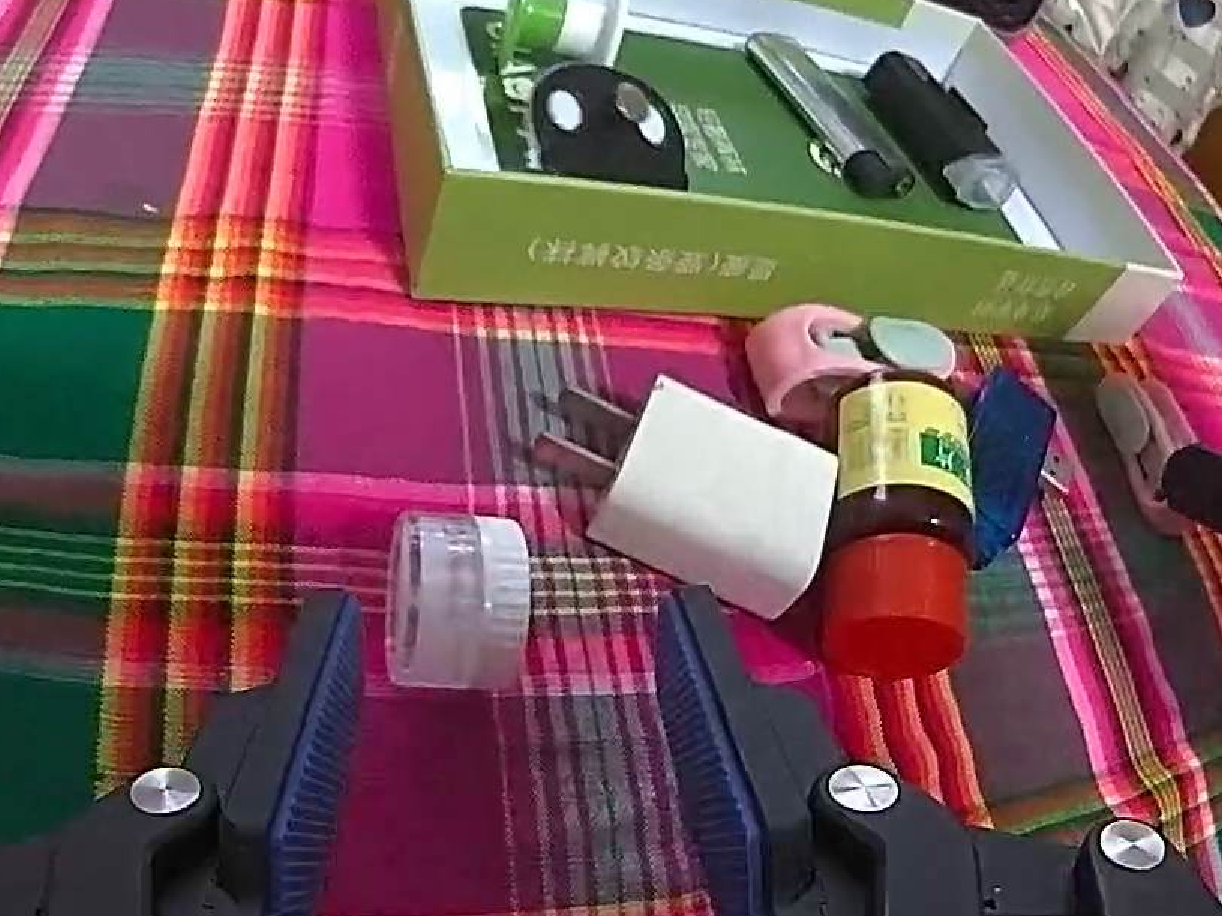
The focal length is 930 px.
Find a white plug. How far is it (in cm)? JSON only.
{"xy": [717, 495], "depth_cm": 15.6}
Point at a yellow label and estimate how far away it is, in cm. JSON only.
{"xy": [900, 428], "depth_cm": 16.4}
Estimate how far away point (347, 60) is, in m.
0.246
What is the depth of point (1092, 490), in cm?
21.1
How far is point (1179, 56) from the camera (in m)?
0.793
